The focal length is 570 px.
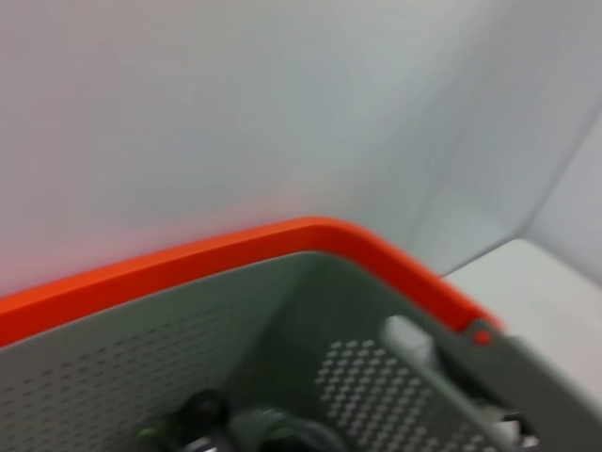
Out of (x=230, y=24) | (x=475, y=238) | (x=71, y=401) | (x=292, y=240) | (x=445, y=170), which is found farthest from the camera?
(x=475, y=238)

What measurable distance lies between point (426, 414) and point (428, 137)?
0.207 meters

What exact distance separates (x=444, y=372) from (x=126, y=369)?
214 mm

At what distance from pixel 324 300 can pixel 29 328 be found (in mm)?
204

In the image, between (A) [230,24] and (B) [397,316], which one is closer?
(A) [230,24]

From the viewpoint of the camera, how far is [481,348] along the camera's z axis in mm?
345

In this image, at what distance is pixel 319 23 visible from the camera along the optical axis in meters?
0.293

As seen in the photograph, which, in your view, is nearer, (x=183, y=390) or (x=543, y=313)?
(x=183, y=390)

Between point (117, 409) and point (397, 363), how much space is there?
0.184m

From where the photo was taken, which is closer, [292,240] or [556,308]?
[292,240]

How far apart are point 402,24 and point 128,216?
0.634 ft

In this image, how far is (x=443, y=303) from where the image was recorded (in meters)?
0.355

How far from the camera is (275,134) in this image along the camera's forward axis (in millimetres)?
323

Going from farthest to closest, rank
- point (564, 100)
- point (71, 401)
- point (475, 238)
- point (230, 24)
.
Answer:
1. point (475, 238)
2. point (564, 100)
3. point (71, 401)
4. point (230, 24)

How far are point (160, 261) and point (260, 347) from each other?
5.94 inches

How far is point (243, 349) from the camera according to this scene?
0.416 meters

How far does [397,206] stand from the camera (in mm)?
489

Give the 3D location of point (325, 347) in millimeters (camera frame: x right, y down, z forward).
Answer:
(23, 88, 428)

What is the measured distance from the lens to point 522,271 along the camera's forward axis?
75.5 centimetres

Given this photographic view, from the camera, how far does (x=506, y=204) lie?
0.712 meters

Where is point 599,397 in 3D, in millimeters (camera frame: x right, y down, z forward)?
(316, 174, 599)

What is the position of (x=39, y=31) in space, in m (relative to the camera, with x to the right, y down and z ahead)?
(-0.090, -0.070, 0.204)

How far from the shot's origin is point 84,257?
283 millimetres
